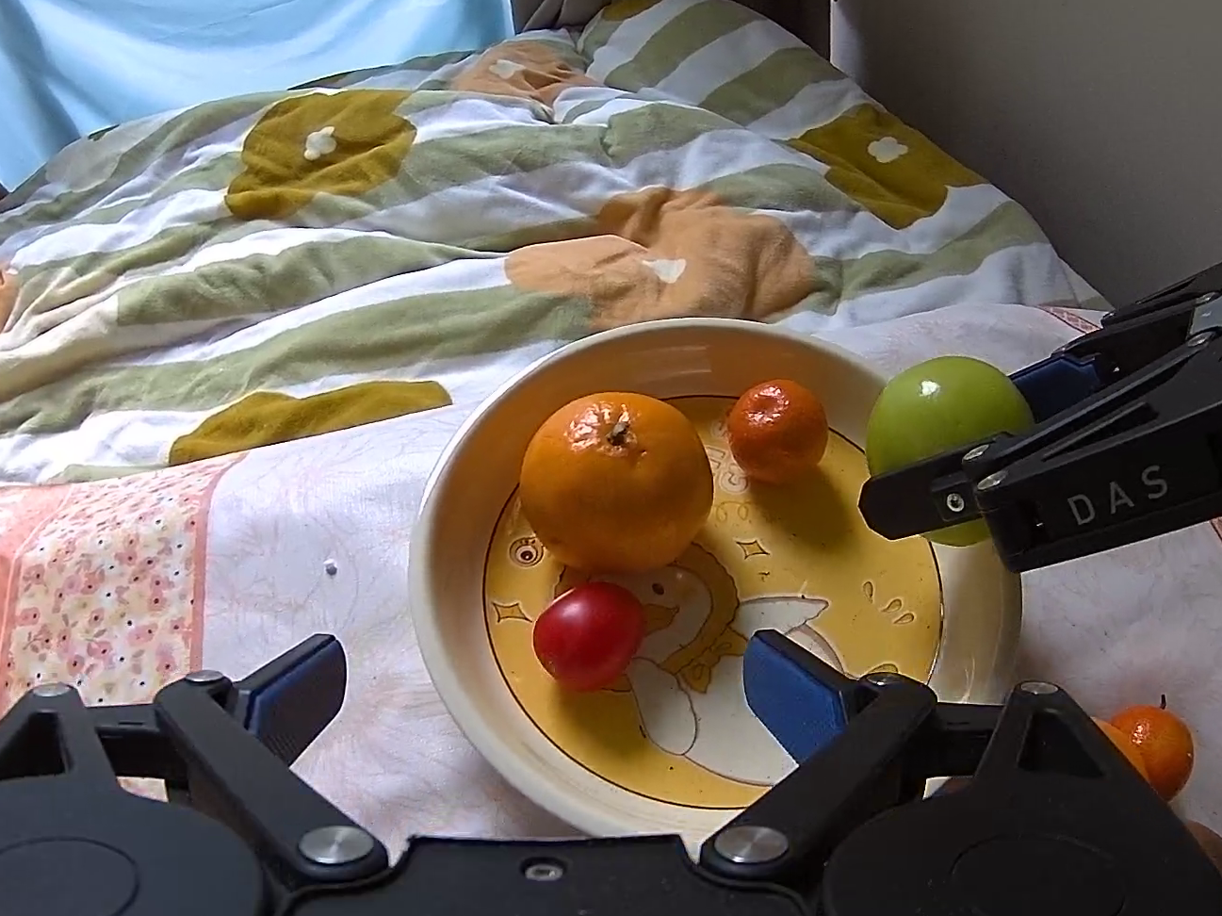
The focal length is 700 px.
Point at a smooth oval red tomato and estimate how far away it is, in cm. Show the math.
Location: (589, 636)
Edge pixels: (550, 676), (632, 594)
Apparent span = sqrt((632 - 550)^2 + (676 - 594)^2) = 116 px
True span: about 3.6 cm
Depth = focal length * true span / apparent span = 700 * 3.6 / 116 = 21.7 cm
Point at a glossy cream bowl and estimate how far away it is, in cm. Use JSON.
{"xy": [452, 488], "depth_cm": 23.8}
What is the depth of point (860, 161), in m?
0.728
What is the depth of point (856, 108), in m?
0.776
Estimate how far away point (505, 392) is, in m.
0.257
